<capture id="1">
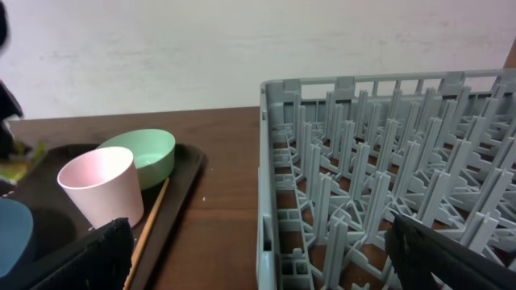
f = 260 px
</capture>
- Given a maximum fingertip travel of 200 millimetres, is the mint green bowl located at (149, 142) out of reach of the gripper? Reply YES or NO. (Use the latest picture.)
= YES
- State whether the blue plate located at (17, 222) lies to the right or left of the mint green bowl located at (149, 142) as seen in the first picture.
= left
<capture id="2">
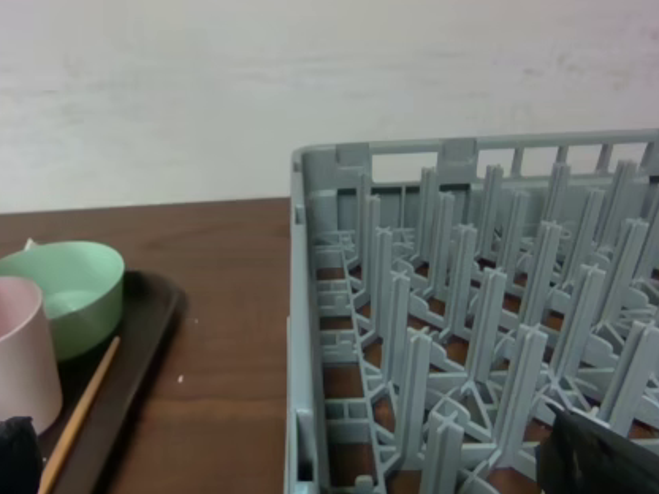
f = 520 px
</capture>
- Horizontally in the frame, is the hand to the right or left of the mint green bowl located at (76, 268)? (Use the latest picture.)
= right
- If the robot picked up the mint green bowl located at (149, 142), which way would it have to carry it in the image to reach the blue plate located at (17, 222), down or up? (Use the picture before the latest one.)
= down
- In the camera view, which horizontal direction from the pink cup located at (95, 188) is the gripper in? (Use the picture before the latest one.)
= right
